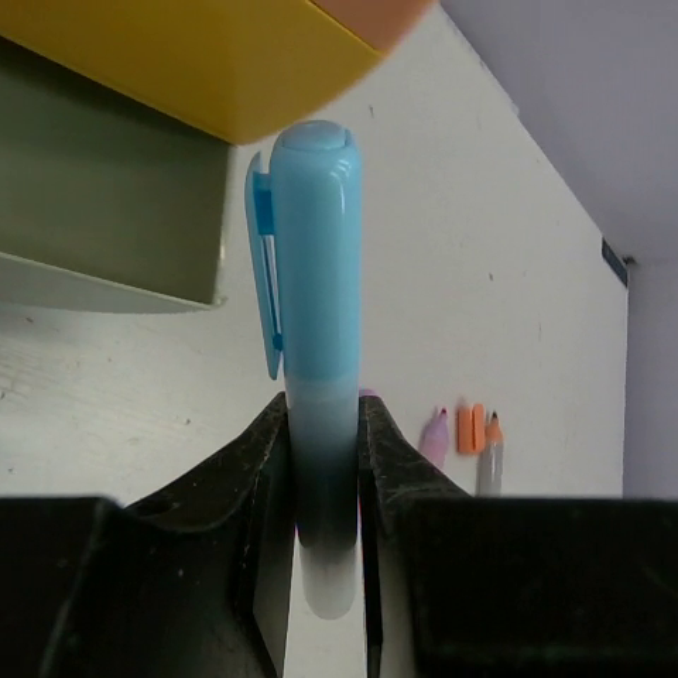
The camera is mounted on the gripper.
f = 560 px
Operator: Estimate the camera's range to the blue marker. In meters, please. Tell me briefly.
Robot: The depth is 0.08 metres.
